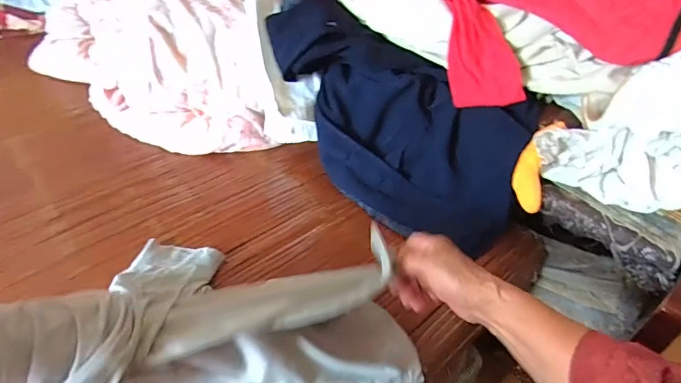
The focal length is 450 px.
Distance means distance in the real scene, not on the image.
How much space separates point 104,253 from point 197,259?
5.51 inches

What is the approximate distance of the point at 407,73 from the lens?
0.741 metres

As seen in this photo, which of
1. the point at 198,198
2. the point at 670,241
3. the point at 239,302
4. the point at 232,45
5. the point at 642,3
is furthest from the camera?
the point at 232,45

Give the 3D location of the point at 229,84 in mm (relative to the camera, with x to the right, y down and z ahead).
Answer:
(-192, -184, 804)

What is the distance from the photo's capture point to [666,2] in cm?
57.6

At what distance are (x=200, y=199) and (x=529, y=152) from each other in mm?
506

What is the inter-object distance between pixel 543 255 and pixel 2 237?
0.802m

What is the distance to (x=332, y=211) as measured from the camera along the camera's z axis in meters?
0.733

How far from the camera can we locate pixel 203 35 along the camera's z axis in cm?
80.0

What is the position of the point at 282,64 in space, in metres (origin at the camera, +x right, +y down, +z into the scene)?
(-0.091, -0.202, 0.739)

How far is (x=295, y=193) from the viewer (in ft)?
2.492

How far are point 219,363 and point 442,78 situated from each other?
1.788ft

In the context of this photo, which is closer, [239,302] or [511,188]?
[239,302]

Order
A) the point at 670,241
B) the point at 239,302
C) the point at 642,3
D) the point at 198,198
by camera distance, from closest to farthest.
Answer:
the point at 239,302 < the point at 670,241 < the point at 642,3 < the point at 198,198

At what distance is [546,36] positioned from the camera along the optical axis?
67.0 cm

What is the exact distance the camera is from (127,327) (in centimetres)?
36.5

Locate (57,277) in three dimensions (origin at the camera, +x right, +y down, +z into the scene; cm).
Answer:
(-37.7, 11.5, 60.8)

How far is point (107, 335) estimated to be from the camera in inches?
13.91

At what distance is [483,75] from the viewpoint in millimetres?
684

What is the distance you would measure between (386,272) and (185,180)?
45.3 cm

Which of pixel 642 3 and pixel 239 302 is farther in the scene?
pixel 642 3

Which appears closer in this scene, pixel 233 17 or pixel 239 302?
pixel 239 302

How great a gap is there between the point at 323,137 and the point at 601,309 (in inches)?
19.85
